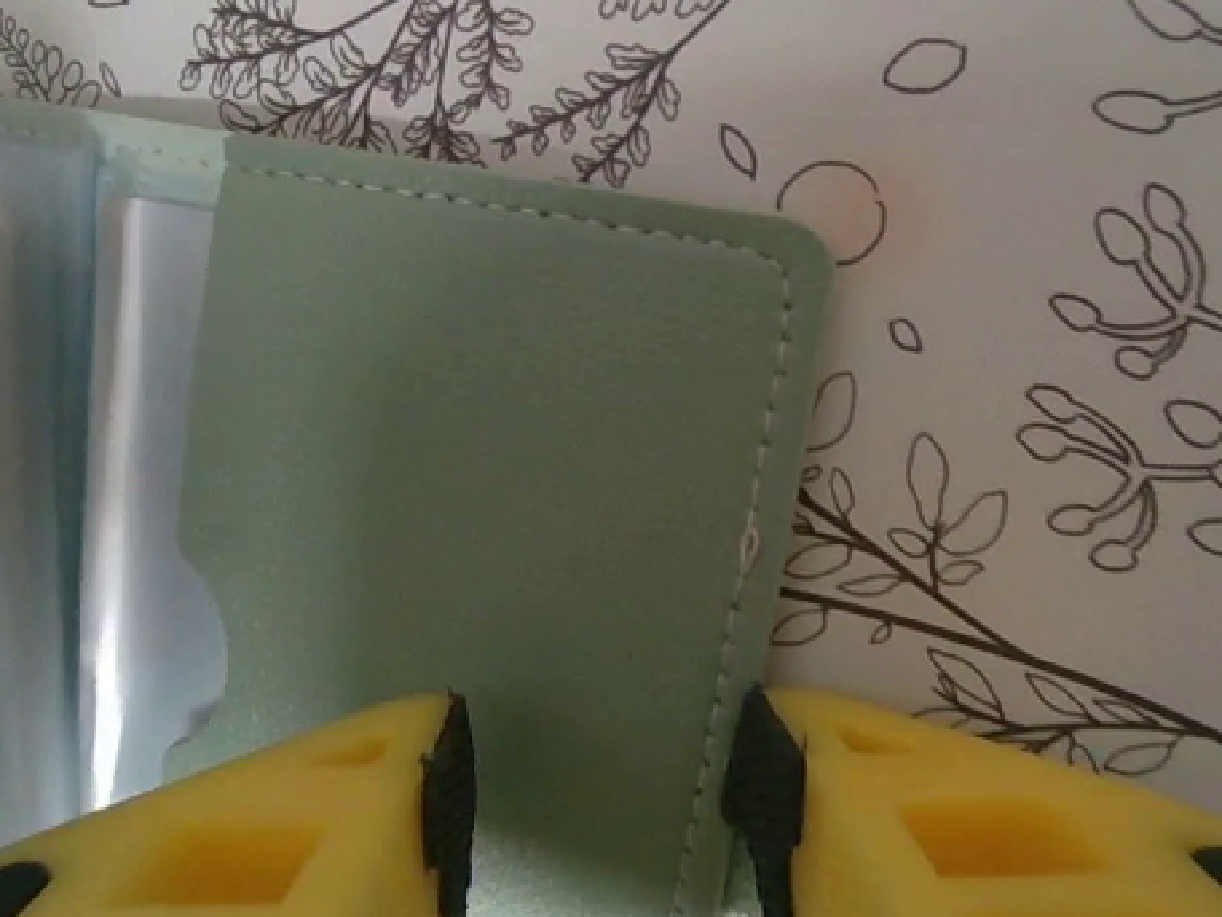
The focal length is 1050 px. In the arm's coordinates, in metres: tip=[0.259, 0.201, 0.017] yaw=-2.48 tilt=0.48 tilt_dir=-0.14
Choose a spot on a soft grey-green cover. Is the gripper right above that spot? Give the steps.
Soft grey-green cover: at (491, 446)
Going straight down, the gripper lands at: (623, 728)
Error right in the picture ≈ -0.012 m
Error up in the picture ≈ 0.026 m
Picture right, in the arm's axes = (cos(yaw), sin(yaw)) = (cos(-2.48), sin(-2.48)) = (-0.789, -0.614)
Picture up, in the arm's axes = (-sin(yaw), cos(yaw)) = (0.614, -0.789)
Move = error right × picture right + error up × picture up = -0.012 × (-0.789, -0.614) + 0.026 × (0.614, -0.789) = (0.025, -0.013) m
Target = tip + move = (0.259, 0.201) + (0.025, -0.013) = (0.284, 0.188) m
Length of the move = √(0.025² + (-0.013)²) = 0.028 m
Lined up (within 0.02 m)? 0.028 ≥ 0.02, so no
